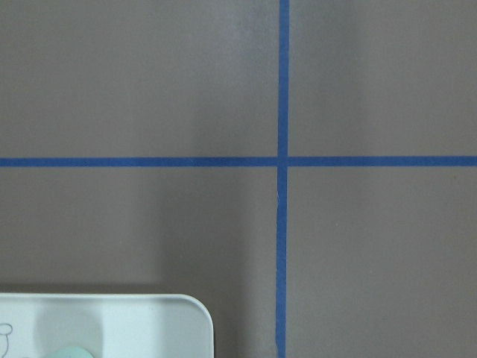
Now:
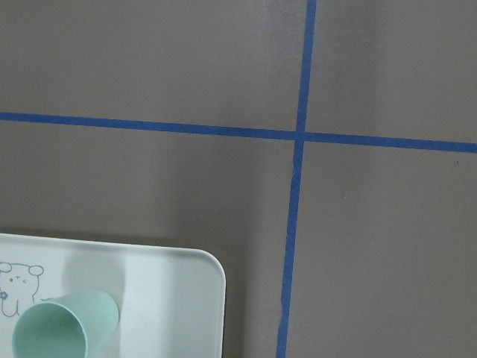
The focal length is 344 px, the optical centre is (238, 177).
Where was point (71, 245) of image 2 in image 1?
[41, 300]
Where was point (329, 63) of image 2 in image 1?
[308, 80]
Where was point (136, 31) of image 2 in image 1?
[96, 59]
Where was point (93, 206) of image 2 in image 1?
[62, 254]
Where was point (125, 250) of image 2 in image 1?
[100, 300]
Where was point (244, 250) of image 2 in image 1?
[232, 291]
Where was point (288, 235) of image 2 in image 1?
[277, 270]
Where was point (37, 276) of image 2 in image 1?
[6, 335]
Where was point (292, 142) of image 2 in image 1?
[274, 168]
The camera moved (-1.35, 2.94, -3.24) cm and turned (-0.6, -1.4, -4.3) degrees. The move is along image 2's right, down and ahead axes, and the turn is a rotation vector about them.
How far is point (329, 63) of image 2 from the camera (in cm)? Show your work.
Match in image 1: (308, 80)
Lens distortion: small
Without the rotation = (308, 80) rotated by (0.6, 1.4, 4.3) degrees = (324, 81)
Disparity in y = 81 - 63 = 18 px
Pixels from centre = 81 - 177 = -96 px
Depth = (focal length * move down - pixels from centre * move ahead) / disparity = (344 * 2.94 - (-96) * (-3.24)) / 18 = (1011.36 - 311.04) / 18 = 700.32 / 18 = 38.9 cm
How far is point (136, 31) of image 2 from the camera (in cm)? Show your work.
Match in image 1: (96, 59)
Lens distortion: small
Without the rotation = (96, 59) rotated by (0.6, 1.4, 4.3) degrees = (115, 46)
Disparity in x = 115 - 136 = -21 px
Pixels from centre = 115 - 238 = -123 px
Depth = (focal length * move right - pixels from centre * move ahead) / disparity = (344 * (-1.35) - (-123) * (-3.24)) / (-21) = (-464.4 - 398.52) / (-21) = -862.92 / (-21) = 41.1 cm
